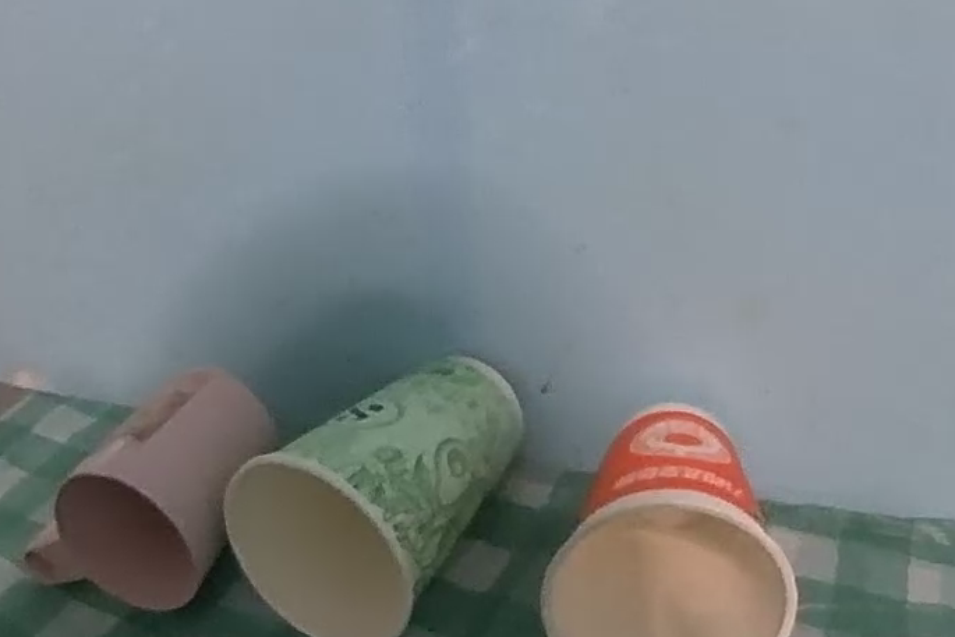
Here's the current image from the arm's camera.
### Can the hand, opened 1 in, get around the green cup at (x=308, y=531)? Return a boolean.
false

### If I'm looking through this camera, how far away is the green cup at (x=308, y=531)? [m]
0.334 m

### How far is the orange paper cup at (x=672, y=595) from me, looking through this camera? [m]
0.335 m

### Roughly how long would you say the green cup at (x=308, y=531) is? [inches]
5.3 in

